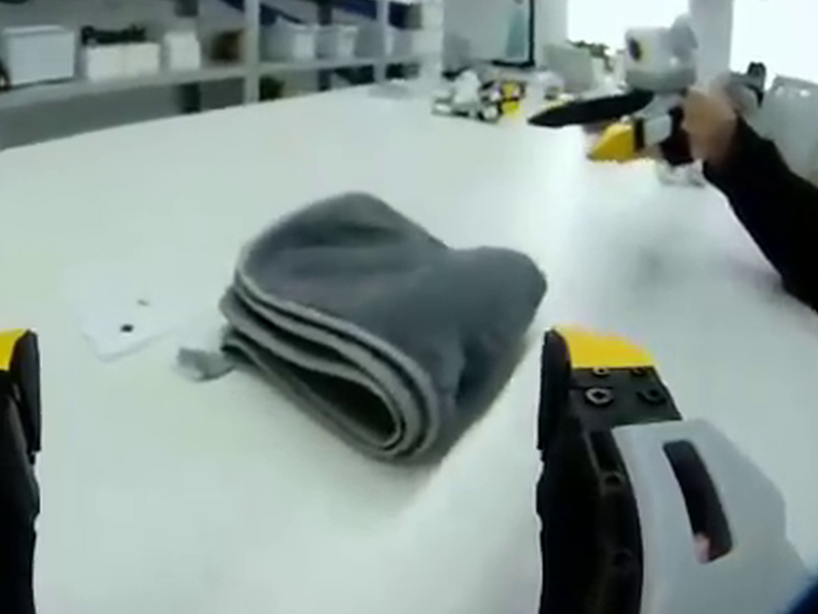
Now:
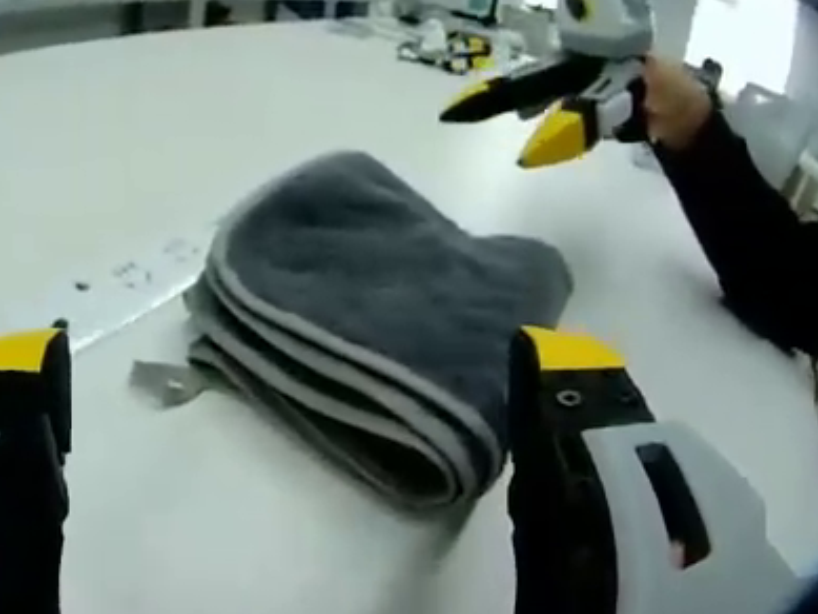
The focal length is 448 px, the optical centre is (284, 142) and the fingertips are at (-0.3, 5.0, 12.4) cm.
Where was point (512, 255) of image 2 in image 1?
[481, 260]
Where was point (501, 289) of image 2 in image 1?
[465, 283]
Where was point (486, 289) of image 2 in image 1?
[453, 284]
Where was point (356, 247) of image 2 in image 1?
[352, 257]
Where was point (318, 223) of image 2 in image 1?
[324, 243]
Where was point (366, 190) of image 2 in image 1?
[364, 218]
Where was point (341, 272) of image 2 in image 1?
[339, 275]
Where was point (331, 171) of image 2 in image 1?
[337, 206]
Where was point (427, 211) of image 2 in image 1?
[415, 232]
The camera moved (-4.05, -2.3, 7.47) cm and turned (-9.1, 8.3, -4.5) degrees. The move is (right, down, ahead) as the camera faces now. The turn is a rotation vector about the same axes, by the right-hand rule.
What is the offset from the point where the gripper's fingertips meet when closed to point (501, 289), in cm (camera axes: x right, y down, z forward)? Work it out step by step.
In image 1: (465, 283)
Lens distortion: too large to triangulate
Depth by eye ~ 18.3 cm
Right of the camera ~ 10.1 cm
Down from the camera ~ 6.9 cm
From the fingertips = (right, down, depth) - fingertips = (10.1, 6.9, 18.3) - (-0.3, 5.0, 12.4) = (10.4, 1.9, 5.9) cm
Between the fingers? no
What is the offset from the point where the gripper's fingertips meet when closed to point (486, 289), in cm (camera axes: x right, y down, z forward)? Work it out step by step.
In image 1: (453, 284)
Lens distortion: too large to triangulate
Depth by eye ~ 18.4 cm
Right of the camera ~ 9.4 cm
Down from the camera ~ 6.8 cm
From the fingertips = (right, down, depth) - fingertips = (9.4, 6.8, 18.4) - (-0.3, 5.0, 12.4) = (9.7, 1.8, 6.0) cm
Between the fingers? no
